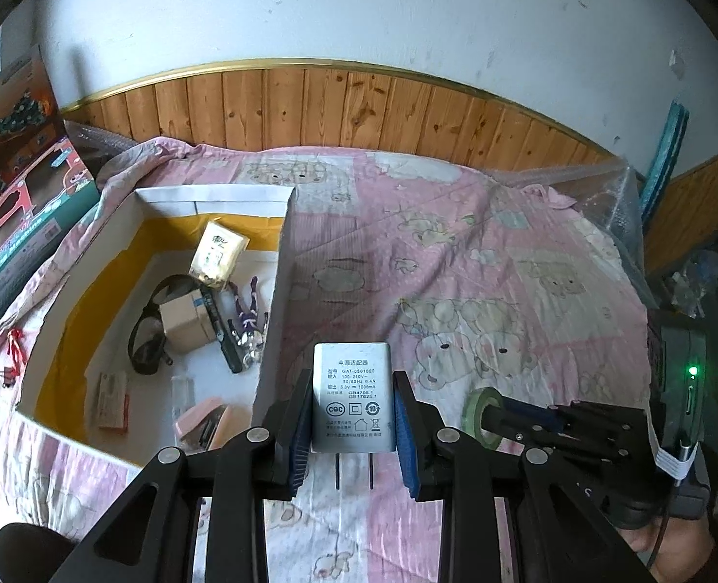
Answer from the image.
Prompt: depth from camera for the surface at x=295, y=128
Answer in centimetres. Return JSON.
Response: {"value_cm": 60.6}

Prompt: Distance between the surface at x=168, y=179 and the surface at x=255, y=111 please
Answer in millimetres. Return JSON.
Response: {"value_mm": 247}

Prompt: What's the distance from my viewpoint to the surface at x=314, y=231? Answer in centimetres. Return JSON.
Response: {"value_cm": 46.5}

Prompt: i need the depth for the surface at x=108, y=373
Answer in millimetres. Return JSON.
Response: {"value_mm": 245}

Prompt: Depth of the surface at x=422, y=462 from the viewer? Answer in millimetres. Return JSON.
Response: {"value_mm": 69}

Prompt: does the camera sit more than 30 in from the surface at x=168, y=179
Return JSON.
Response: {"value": false}

